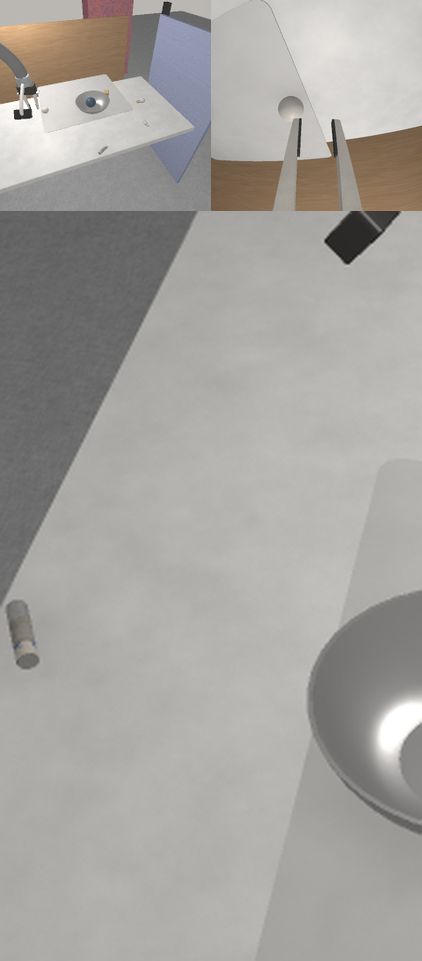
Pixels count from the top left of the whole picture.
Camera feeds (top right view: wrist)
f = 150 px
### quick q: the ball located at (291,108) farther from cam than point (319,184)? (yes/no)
No.

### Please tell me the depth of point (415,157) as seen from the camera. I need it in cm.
Around 52.0 cm.

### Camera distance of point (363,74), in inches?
Around 7.7 in.

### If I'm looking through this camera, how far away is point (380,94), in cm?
Around 22.7 cm.

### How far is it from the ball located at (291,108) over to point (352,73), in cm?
Around 9.4 cm.

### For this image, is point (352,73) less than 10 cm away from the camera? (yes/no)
No.

